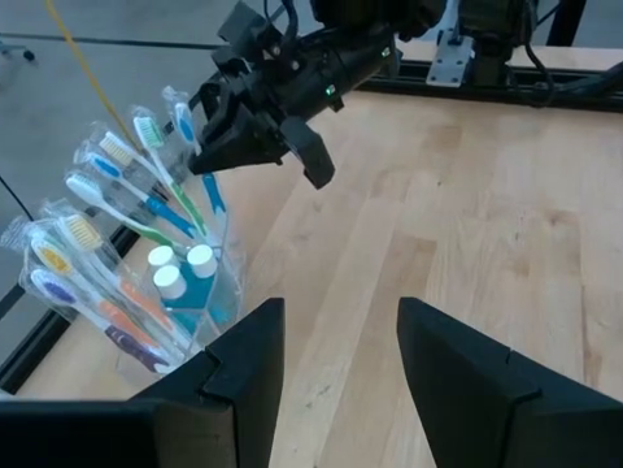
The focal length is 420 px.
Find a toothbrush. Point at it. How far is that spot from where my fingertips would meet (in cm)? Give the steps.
Where the fingertips would meet: pixel (339, 312), depth ≈ 11.0 cm
Toothbrush: pixel (108, 169), depth ≈ 36.2 cm
Ahead = object depth - fingertip depth = 36.2 - 11.0 = 25.2 cm
Right of the fingertips ≈ -17.6 cm
Down from the fingertips ≈ -7.8 cm
Total distance = sqrt(ahead^2 + right^2 + down^2) = sqrt(25.2^2 + (-17.6)^2 + (-7.8)^2) = 31.7 cm
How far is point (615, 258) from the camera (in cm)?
41.3
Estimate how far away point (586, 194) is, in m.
0.472
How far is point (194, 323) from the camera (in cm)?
35.8
